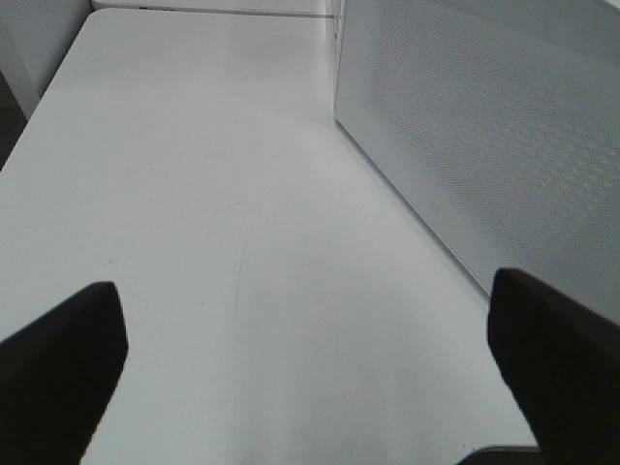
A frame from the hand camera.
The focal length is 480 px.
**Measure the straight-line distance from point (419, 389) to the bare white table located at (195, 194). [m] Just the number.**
0.27

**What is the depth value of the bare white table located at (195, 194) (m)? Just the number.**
0.48

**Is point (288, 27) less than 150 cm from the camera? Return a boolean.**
True

